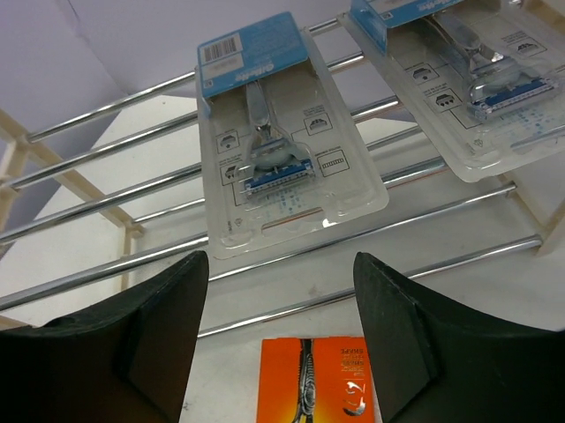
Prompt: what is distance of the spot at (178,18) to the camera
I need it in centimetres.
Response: 48.0 centimetres

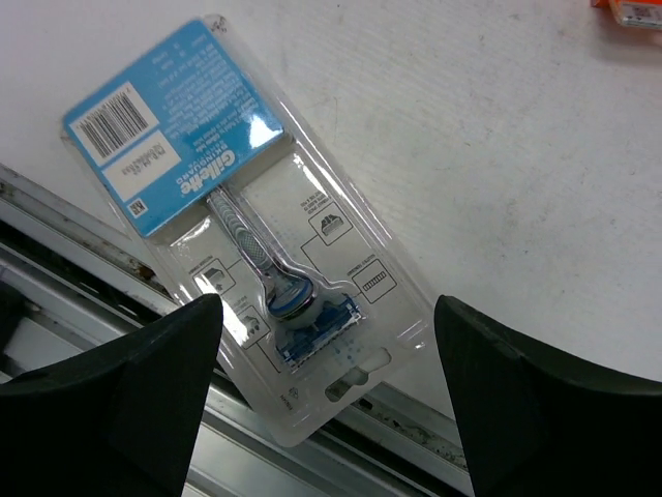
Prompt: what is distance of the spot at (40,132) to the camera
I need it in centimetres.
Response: 20.6 centimetres

